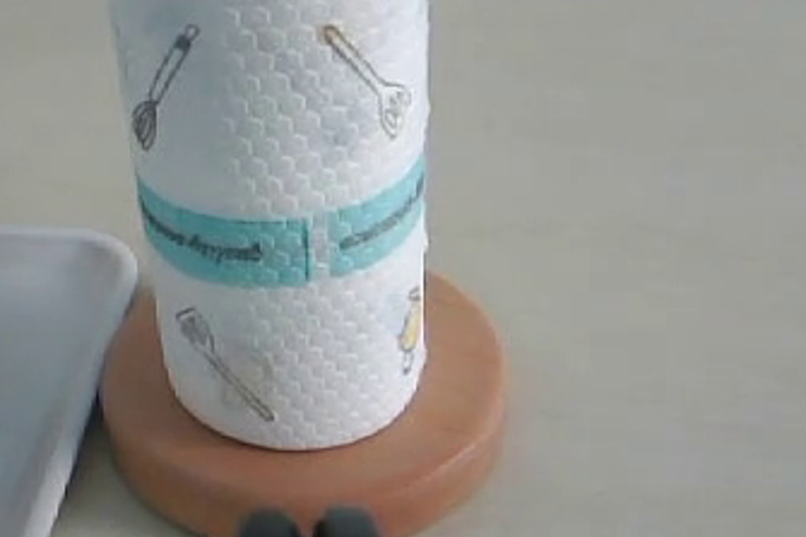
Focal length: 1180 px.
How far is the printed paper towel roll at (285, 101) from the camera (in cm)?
27.6
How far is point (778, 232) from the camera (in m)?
0.460
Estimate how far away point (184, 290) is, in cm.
30.2
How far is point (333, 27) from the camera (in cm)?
24.5
